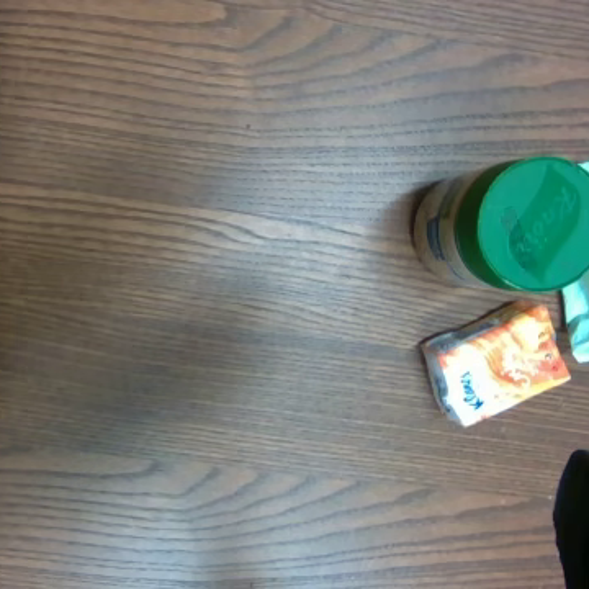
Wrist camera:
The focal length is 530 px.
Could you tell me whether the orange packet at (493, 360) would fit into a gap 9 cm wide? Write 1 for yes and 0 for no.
1

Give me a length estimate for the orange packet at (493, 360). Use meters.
It's 0.078 m long.

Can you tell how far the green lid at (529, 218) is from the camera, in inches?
Depth: 9.4 in.

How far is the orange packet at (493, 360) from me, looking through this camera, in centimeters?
Approximately 31.6 cm.

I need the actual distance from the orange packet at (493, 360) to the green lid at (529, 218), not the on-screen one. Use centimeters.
Estimated: 10.9 cm.

